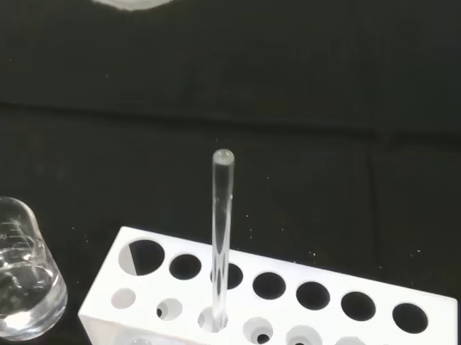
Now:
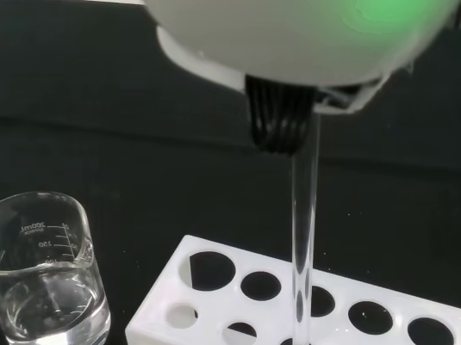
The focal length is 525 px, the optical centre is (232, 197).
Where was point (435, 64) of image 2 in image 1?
[348, 18]
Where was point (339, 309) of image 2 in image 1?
[245, 280]
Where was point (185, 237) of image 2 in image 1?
[122, 228]
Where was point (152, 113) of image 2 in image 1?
[86, 85]
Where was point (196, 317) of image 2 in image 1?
[134, 297]
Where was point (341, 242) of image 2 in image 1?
[260, 205]
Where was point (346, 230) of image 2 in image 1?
[265, 193]
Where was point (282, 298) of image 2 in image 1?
[202, 276]
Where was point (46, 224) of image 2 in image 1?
[0, 222]
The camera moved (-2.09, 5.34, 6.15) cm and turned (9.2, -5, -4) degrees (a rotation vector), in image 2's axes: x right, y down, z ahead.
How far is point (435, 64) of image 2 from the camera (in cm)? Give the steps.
Match in image 1: (348, 18)
Lens distortion: small
Corrected for the turn = (348, 18) rotated by (-9.2, 5, 4) degrees = (401, 115)
Parallax in y = 115 - 64 = 51 px
Pixels from centre = 115 - 197 = -82 px
Depth = (focal length * move down - pixels from centre * move ahead) / parallax = (525 * 5.34 - (-82) * 6.15) / 51 = (2803.5 - (-504.3)) / 51 = 3307.8 / 51 = 64.9 cm
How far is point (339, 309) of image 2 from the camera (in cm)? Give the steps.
Match in image 1: (245, 280)
Lens distortion: small
Corrected for the turn = (245, 280) rotated by (-9.2, 5, 4) degrees = (283, 373)
Parallax in y = 373 - 309 = 64 px
Pixels from centre = 373 - 197 = 176 px
Depth = (focal length * move down - pixels from centre * move ahead) / parallax = (525 * 5.34 - 176 * 6.15) / 64 = (2803.5 - 1082.4) / 64 = 1721.1 / 64 = 26.9 cm
